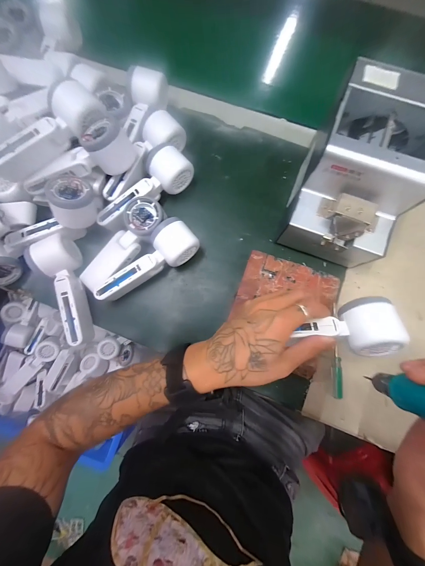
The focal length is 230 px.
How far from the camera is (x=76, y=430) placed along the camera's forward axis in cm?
26.0

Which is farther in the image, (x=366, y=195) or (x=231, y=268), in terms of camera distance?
(x=231, y=268)

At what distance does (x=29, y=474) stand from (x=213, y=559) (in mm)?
202

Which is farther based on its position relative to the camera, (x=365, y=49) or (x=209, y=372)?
(x=365, y=49)

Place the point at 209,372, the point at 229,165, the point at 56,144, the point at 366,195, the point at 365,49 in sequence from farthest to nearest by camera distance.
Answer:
1. the point at 365,49
2. the point at 229,165
3. the point at 56,144
4. the point at 366,195
5. the point at 209,372

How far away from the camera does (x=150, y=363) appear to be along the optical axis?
0.28m

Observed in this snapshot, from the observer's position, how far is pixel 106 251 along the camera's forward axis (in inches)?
13.59

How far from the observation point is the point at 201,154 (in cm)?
39.8

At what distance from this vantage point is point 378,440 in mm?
318

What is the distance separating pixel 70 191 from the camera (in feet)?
1.03

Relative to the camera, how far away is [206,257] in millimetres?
376

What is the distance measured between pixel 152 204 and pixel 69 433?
30.2cm

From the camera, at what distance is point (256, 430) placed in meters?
0.44

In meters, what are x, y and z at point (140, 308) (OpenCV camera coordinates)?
(-0.116, 0.041, 0.373)

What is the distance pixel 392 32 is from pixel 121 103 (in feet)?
2.41

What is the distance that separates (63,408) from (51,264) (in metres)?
0.20

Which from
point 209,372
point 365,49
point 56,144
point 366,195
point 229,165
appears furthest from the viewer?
point 365,49

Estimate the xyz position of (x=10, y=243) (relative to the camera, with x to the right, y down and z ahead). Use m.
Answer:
(-0.297, -0.058, 0.339)

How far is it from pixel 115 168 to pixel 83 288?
0.629 feet

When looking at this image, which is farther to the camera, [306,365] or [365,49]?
[365,49]

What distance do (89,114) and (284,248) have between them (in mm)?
335

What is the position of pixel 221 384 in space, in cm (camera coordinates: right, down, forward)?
(1.0, 10.7, 24.3)

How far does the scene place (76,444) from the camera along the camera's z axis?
267 mm
